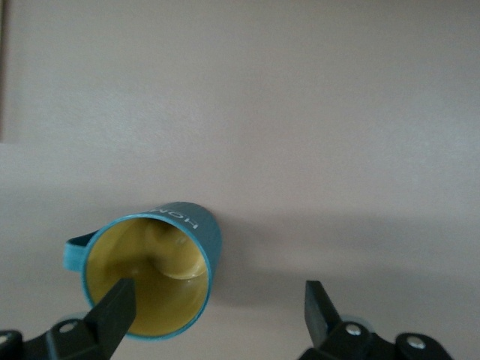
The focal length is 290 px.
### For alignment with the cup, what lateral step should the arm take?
left by 6.1 centimeters

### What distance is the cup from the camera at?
approximately 27.7 centimeters

